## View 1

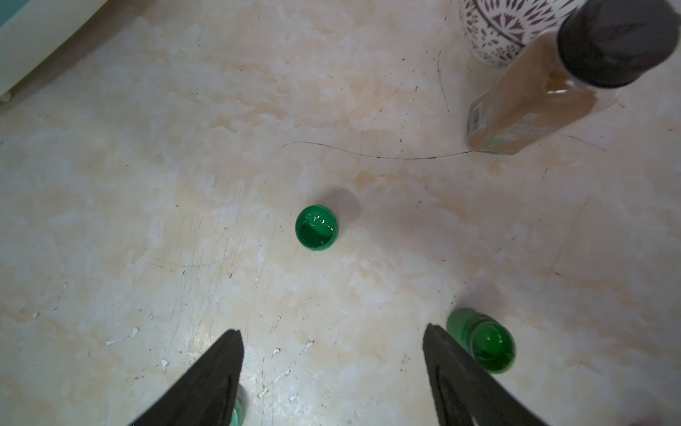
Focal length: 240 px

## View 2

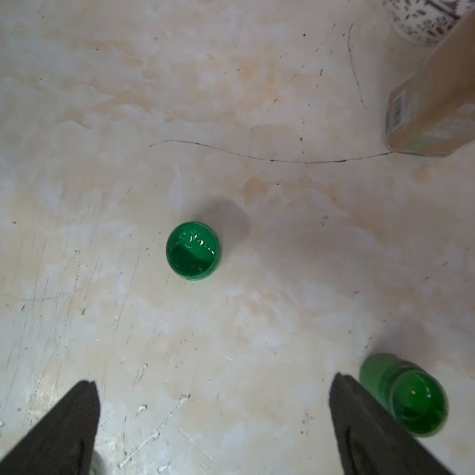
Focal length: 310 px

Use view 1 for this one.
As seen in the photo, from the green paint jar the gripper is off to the left.
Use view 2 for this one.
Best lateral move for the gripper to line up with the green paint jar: right.
